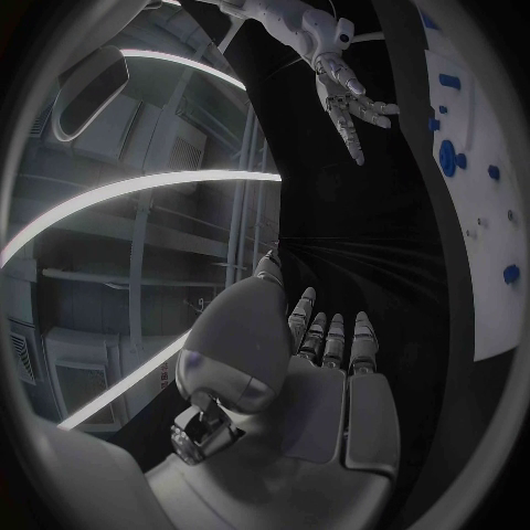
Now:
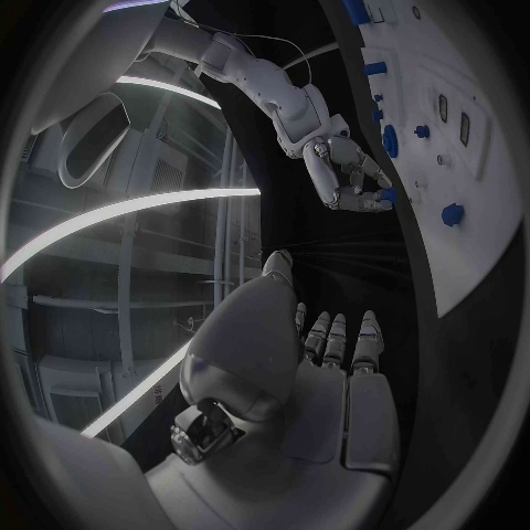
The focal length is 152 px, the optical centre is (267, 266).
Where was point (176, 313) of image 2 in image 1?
[186, 292]
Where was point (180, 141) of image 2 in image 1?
[199, 120]
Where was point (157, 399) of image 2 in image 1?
[162, 379]
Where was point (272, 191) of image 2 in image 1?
[293, 179]
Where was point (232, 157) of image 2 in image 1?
[252, 139]
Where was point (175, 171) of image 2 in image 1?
[192, 150]
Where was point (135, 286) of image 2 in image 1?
[147, 263]
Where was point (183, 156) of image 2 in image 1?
[202, 134]
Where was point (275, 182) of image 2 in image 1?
[298, 170]
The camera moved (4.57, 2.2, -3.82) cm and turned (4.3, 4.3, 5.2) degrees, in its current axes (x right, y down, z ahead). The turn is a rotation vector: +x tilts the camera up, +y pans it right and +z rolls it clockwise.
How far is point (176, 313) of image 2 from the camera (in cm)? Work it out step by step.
Match in image 1: (186, 292)
Lens distortion: too large to triangulate
Estimated depth ≈ 199.5 cm
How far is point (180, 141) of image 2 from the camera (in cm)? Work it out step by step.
Match in image 1: (199, 120)
Lens distortion: too large to triangulate
Estimated depth ≈ 184.3 cm
